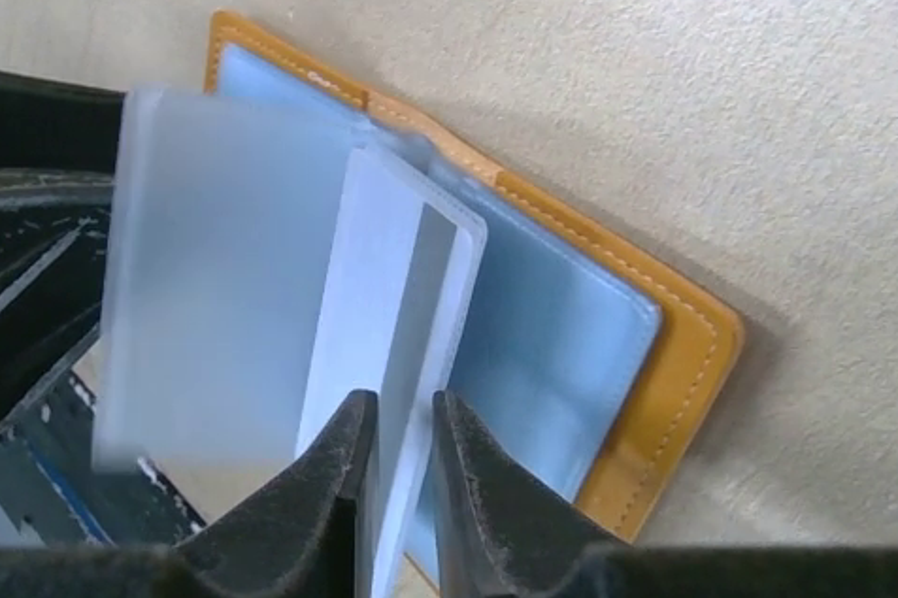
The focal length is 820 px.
How far apart sideways are the gripper tips and the pale credit card at (391, 280), and in what direction? Tell me briefly. For the pale credit card at (391, 280): 0.003 metres left.
What distance along the pointing axis separates the jaws from the pale credit card at (391, 280)? Tell me briefly. Roughly 0.029 metres.
